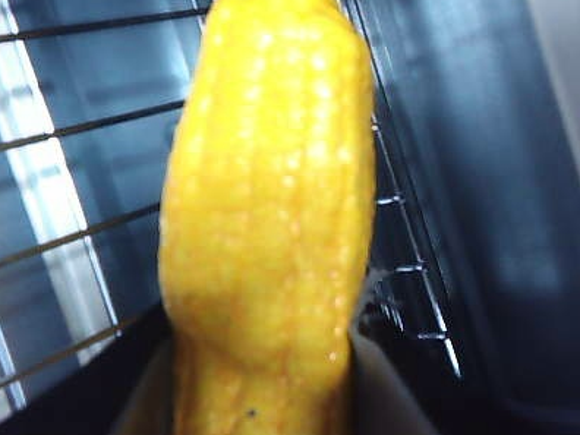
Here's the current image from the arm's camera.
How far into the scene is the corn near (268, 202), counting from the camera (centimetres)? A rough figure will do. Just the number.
10
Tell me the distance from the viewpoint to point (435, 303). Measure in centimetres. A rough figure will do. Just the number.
31
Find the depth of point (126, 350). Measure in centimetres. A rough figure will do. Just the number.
10
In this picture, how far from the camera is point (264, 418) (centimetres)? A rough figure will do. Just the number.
11
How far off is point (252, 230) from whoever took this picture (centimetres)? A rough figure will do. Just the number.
10
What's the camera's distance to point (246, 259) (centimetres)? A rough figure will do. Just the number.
10
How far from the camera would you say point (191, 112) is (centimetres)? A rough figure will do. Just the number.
11
